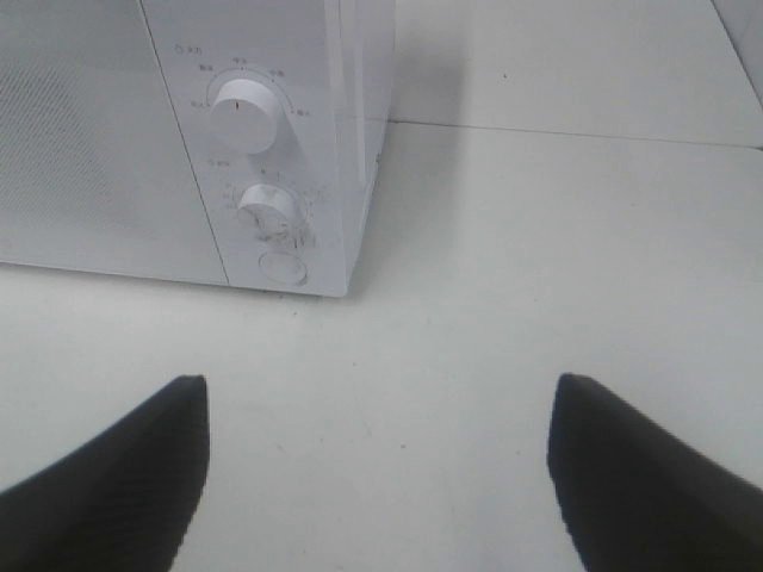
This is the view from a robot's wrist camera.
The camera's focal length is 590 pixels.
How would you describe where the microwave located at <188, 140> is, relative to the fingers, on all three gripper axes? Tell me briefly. 10.9cm left, 1.4cm up and 25.9cm forward from the fingertips.
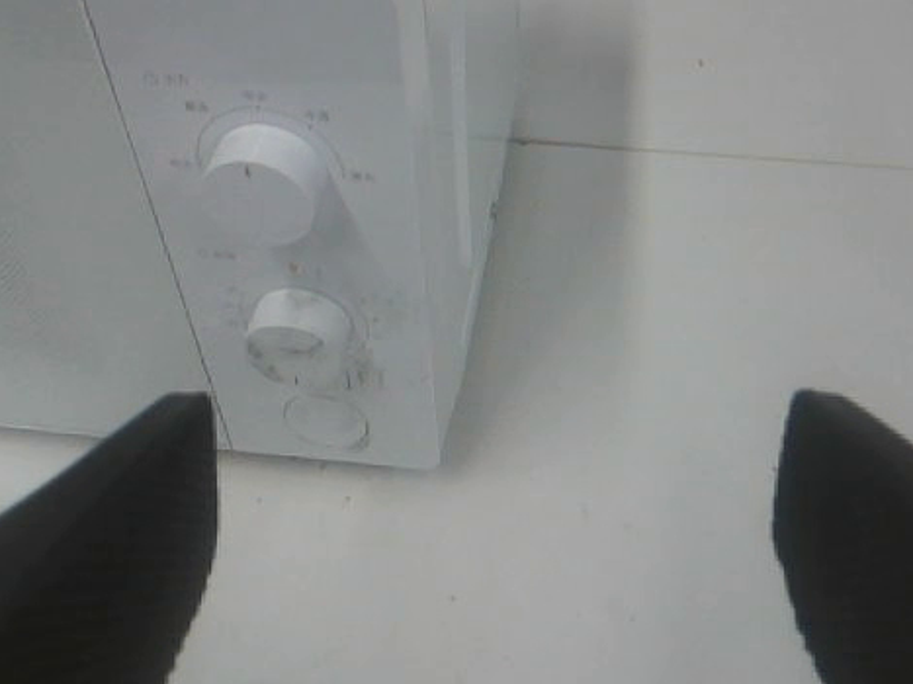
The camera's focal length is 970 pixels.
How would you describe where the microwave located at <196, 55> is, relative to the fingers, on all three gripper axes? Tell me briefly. 8.6cm left, 1.1cm up and 18.9cm forward from the fingertips.
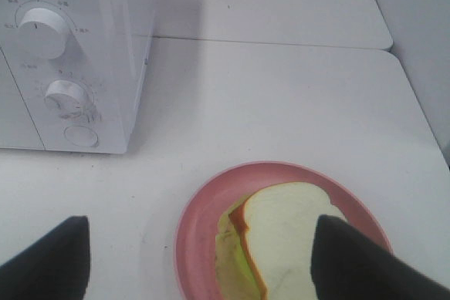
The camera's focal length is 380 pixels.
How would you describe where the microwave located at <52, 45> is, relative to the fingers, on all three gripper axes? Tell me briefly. 11.4cm left, 3.5cm up and 21.6cm forward from the fingertips.
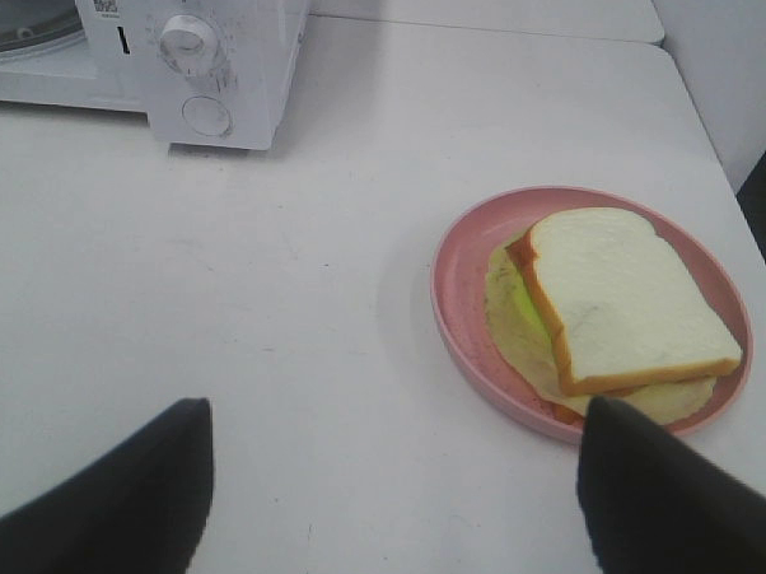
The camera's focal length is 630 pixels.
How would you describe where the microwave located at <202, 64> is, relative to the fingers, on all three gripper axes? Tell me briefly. 12.6cm left, 5.3cm up and 36.0cm forward from the fingertips.
